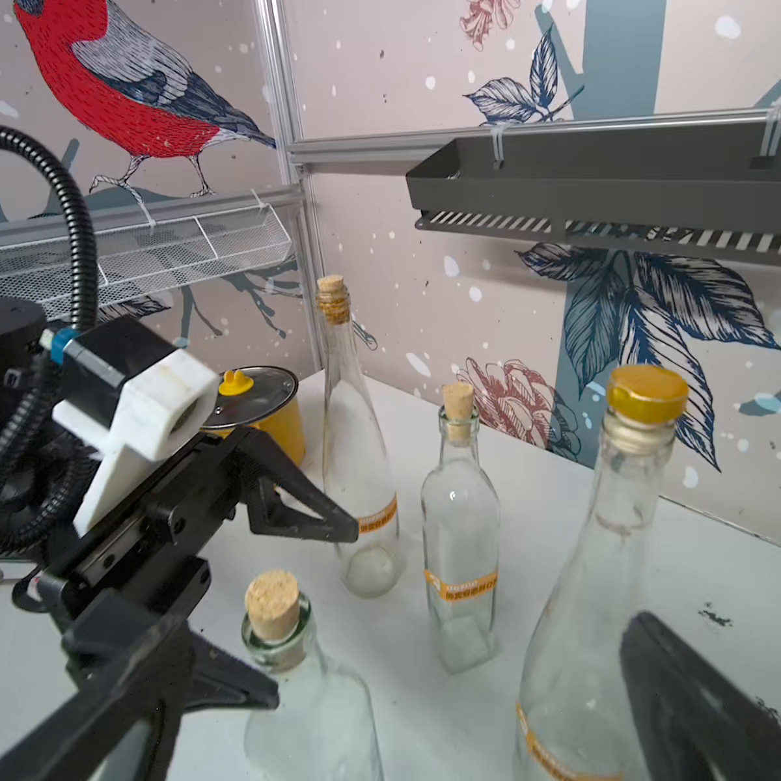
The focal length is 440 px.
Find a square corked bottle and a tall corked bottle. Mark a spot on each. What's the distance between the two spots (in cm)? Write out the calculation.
Square corked bottle: pixel (463, 513), depth ≈ 33.2 cm
Tall corked bottle: pixel (355, 438), depth ≈ 40.9 cm
Difference across the image ≈ 10.1 cm
Depth difference = 40.9 − 33.2 = 7.7 cm
Distance = √(difference across the image² + depth difference²) = √(10.1² + 7.7²) = 12.7 cm
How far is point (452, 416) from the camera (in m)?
0.31
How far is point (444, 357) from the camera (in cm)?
81.8
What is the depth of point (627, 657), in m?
0.10
